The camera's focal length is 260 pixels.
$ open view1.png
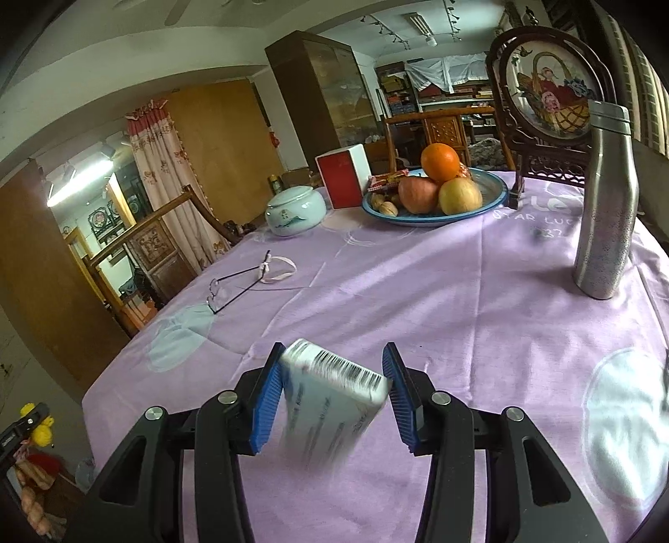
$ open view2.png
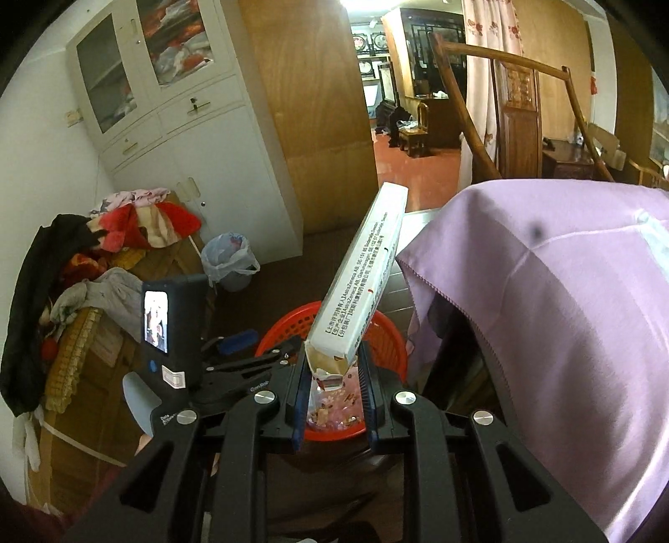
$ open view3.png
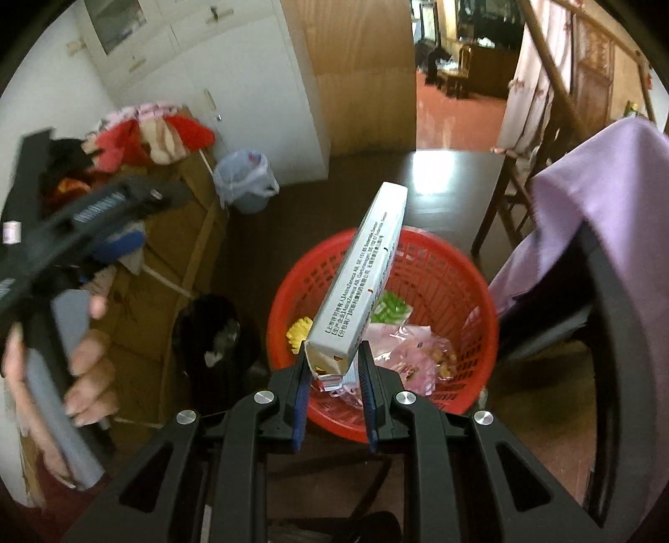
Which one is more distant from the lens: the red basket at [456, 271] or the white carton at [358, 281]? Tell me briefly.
The red basket, it's more distant.
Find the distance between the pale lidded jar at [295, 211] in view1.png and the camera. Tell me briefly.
Looks like 515 millimetres.
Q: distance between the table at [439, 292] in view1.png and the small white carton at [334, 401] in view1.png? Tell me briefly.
Around 215 millimetres.
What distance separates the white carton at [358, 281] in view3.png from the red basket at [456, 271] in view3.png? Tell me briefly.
Roughly 172 millimetres.
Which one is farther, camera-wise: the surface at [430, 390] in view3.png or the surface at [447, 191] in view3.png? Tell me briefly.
It would be the surface at [447, 191] in view3.png.
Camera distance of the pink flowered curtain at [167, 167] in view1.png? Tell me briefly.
I'd estimate 1432 millimetres.
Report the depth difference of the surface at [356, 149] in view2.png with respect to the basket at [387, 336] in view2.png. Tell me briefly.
That's about 983 millimetres.
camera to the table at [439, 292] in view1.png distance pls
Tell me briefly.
I'd say 276 millimetres.
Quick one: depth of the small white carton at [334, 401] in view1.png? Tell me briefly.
Somewhere near 101 millimetres.
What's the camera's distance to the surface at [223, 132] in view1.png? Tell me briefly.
The depth is 1799 millimetres.
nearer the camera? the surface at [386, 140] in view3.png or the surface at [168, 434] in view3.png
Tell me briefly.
The surface at [168, 434] in view3.png, it seems.
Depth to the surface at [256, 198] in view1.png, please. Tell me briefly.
About 2232 millimetres.
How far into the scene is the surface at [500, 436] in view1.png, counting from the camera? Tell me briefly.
Close to 59 millimetres.
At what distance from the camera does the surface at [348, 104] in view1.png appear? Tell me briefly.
Looks like 2281 millimetres.
